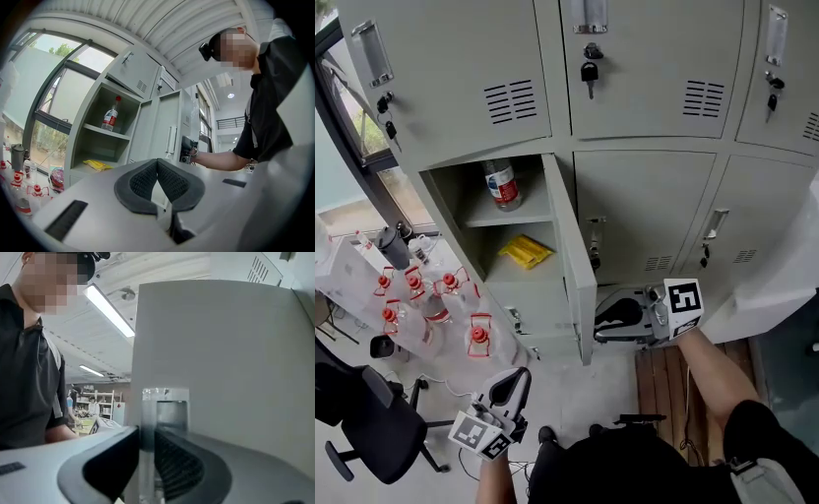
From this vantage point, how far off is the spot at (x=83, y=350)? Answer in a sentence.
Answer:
The camera sees the spot at (x=83, y=350) at a depth of 135.3 inches.
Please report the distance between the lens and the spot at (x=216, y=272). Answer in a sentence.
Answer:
Seen from the camera, the spot at (x=216, y=272) lies at a depth of 15.9 inches.
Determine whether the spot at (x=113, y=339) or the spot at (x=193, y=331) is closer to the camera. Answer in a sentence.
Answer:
Weighing the spot at (x=113, y=339) against the spot at (x=193, y=331) for camera distance, the nearer is the spot at (x=193, y=331).
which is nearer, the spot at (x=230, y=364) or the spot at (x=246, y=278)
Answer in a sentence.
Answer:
Comparing the spot at (x=230, y=364) and the spot at (x=246, y=278), the smaller distance from the camera belongs to the spot at (x=230, y=364).
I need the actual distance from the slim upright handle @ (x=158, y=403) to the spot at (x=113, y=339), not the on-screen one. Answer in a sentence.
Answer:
distance from the slim upright handle @ (x=158, y=403) to the spot at (x=113, y=339) is roughly 123.1 inches
